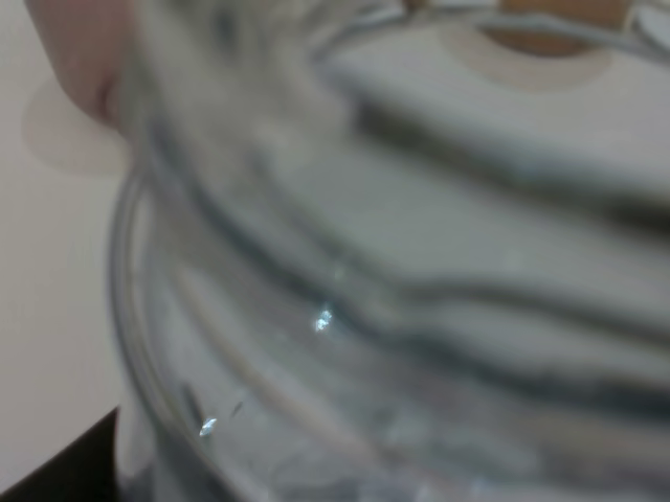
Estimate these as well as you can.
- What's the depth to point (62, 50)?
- 21.5 centimetres.
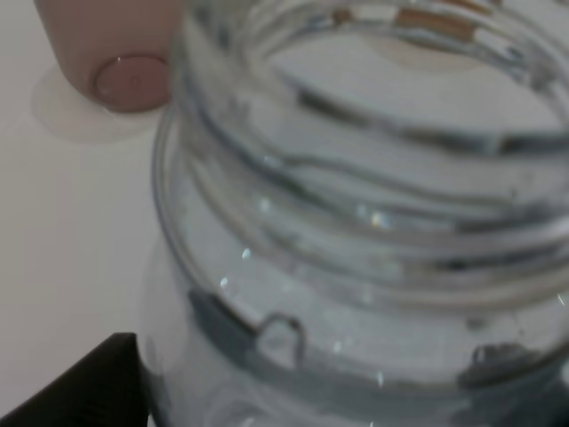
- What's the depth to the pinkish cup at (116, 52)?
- 24.2 centimetres.
